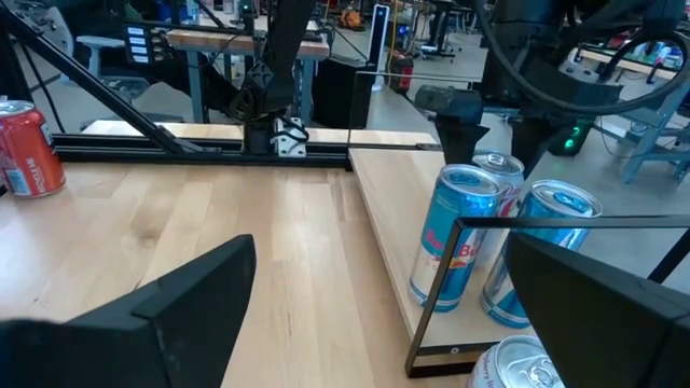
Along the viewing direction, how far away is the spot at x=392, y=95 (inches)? 151.7 in
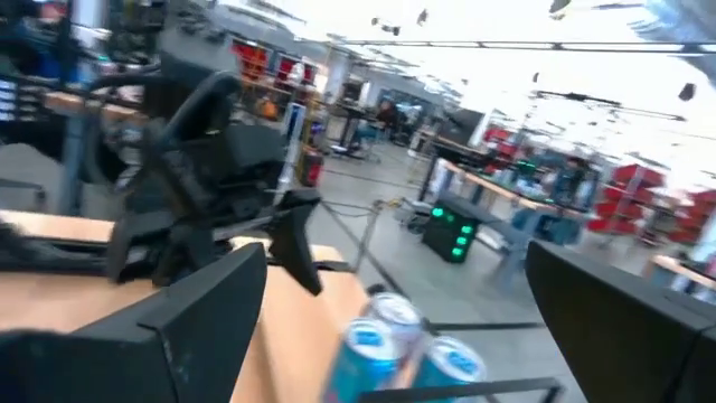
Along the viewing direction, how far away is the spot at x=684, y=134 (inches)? 153.8 in
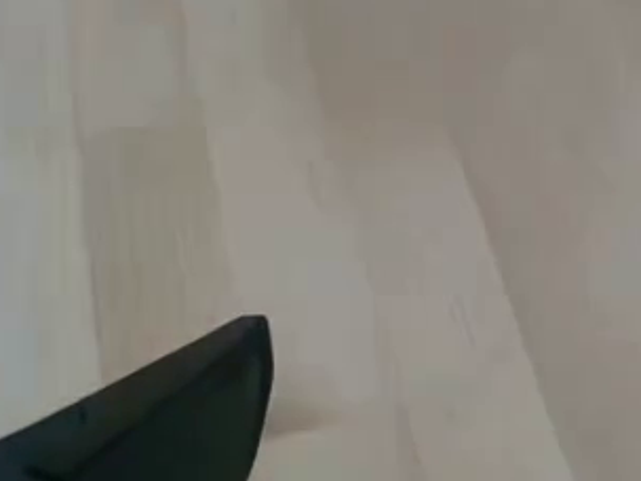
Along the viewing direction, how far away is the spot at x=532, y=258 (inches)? 9.9 in
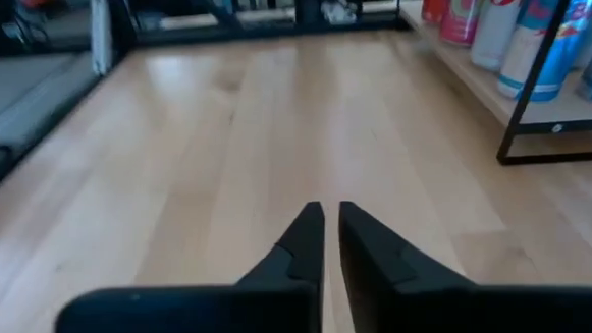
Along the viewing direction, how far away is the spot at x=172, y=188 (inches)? 12.5 in
